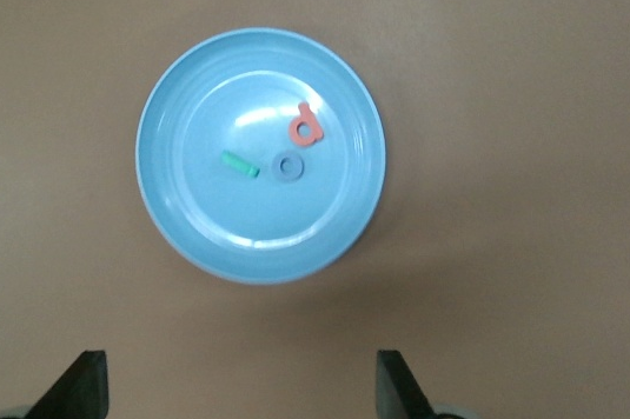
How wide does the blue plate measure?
about 7.7 inches
